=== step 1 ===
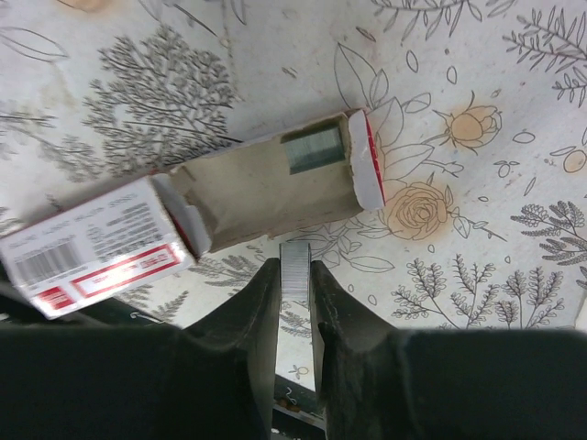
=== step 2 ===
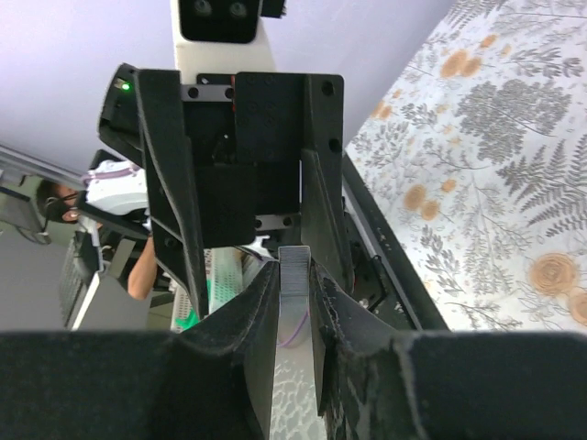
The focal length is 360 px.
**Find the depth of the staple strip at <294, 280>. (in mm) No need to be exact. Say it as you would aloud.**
One hundred forty-seven millimetres.

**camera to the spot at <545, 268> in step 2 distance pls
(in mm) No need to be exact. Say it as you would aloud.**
Three hundred twenty-seven millimetres.

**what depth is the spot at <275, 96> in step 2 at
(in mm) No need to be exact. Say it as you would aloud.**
Two hundred two millimetres.

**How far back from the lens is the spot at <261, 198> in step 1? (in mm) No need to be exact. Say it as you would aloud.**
One hundred forty-six millimetres.

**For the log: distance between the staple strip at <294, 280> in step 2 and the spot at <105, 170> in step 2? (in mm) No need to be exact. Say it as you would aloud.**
Three hundred ninety-one millimetres.

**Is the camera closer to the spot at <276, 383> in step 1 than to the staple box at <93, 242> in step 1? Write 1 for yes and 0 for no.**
0

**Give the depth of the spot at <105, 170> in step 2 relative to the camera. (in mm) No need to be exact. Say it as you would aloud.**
Four hundred forty-four millimetres.

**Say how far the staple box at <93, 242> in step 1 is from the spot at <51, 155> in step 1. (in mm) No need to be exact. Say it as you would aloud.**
Thirty-seven millimetres.

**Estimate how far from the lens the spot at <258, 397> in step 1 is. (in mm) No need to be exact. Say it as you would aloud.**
Sixty-six millimetres.

